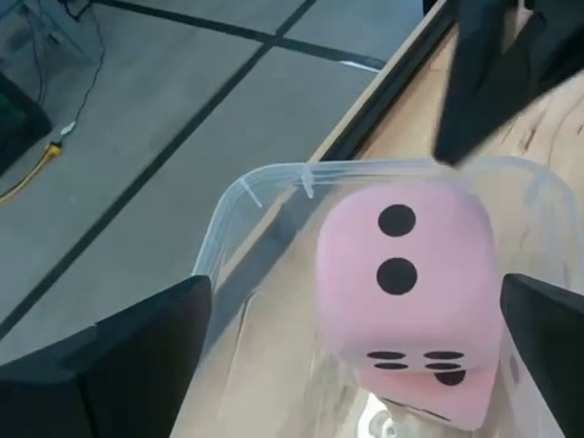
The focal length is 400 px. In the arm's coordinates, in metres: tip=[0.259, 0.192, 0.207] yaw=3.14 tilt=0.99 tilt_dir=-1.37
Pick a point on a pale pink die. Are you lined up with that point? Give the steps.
Pale pink die: at (405, 263)
Going straight down, the gripper lands at: (415, 387)
Offset right in the image ~ 0.009 m, ignoring height (the point only appears left of the landing spot because of the viewpoint)
Offset up in the image ~ 0.034 m
Image right, in the arm's axes = (cos(yaw), sin(yaw)) = (cos(3.14), sin(3.14)) = (-1.000, 0.002)
Image up, in the arm's axes = (-sin(yaw), cos(yaw)) = (-0.002, -1.000)
Move = offset right * image right + offset up * image up = 0.009 * (-1.000, 0.002) + 0.034 * (-0.002, -1.000) = (-0.009, -0.034) m
Target = tip + move = (0.259, 0.192) + (-0.009, -0.034) = (0.250, 0.158) m
Distance to move = sqrt((-0.009)**2 + (-0.034)**2) = 0.035 m
Lined up (within 0.02 m)? 0.035 >= 0.02, so no
